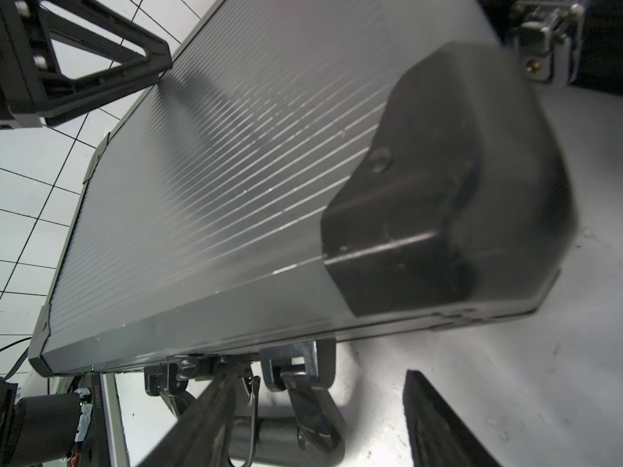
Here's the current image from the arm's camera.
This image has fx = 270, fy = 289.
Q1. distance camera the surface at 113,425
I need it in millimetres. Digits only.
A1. 307

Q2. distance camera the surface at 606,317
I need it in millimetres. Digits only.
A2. 102

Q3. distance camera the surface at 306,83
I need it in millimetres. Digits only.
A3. 96

